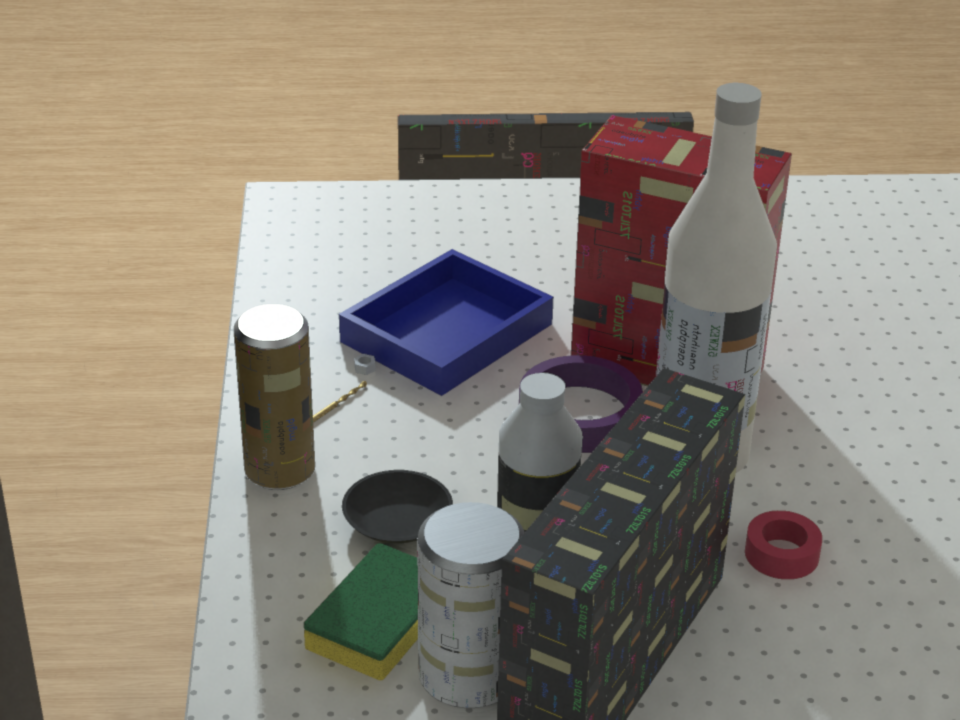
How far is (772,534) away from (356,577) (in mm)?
302

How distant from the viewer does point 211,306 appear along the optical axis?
118.86 inches

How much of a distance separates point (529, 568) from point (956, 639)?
35.3 centimetres

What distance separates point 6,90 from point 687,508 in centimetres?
290.2

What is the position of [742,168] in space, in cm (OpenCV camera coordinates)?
(17.8, -13.0, 118.9)

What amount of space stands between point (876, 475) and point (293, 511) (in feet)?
1.434

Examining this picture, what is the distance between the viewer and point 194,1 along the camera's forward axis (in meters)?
4.078

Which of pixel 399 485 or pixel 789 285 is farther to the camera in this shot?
pixel 789 285

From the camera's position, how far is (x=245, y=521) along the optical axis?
4.154 ft

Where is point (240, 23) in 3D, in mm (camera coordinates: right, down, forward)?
(-543, -763, 3981)

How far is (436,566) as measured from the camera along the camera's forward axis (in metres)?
1.055

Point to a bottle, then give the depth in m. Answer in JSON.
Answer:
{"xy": [536, 449], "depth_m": 1.179}

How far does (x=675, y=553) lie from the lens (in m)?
1.098

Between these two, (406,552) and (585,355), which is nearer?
(406,552)

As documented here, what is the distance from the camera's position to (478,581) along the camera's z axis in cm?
105.2

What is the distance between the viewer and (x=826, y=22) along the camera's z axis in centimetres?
403.7

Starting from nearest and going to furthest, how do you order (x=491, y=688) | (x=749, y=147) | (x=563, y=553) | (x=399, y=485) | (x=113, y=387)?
(x=563, y=553) < (x=491, y=688) < (x=749, y=147) < (x=399, y=485) < (x=113, y=387)

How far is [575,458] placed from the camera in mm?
1194
